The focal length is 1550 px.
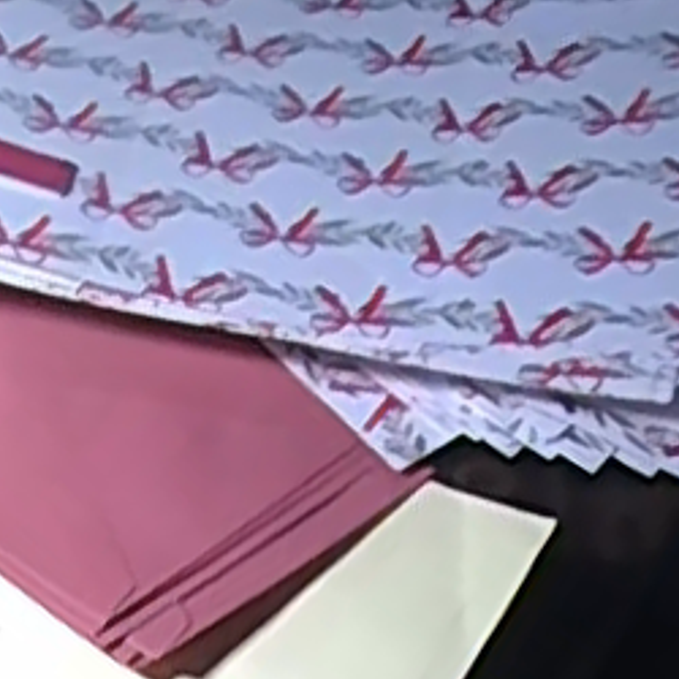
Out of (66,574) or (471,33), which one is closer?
(66,574)

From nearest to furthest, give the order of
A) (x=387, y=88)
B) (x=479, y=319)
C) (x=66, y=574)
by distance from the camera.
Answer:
(x=66, y=574)
(x=479, y=319)
(x=387, y=88)

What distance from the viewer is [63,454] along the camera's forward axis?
14.59 inches

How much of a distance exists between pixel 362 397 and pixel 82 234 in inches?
3.20

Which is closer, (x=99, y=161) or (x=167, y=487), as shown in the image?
(x=167, y=487)

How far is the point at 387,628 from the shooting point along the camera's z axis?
345 millimetres

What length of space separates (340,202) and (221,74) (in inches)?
2.42

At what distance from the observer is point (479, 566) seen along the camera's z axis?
35.8cm

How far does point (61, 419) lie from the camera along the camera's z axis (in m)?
0.38

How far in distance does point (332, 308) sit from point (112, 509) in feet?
0.24

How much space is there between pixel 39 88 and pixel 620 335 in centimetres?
17.4

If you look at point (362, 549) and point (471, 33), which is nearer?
point (362, 549)

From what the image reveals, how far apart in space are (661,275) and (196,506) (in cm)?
12.7

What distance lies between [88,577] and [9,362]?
0.07m

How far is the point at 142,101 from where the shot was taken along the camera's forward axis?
43.2 cm

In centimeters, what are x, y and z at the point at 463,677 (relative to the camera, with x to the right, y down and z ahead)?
(2.7, 7.3, 33.7)

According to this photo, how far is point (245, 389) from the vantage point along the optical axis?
392 millimetres

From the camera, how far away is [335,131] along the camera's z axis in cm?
43.1

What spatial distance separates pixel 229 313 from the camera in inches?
14.98

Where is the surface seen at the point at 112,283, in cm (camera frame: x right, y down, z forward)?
(-5.6, -1.4, 37.9)

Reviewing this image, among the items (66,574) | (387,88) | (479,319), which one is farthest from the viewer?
(387,88)

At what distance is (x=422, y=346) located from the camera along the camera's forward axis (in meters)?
0.38

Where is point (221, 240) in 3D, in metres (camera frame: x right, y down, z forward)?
(-0.030, -0.025, 0.398)
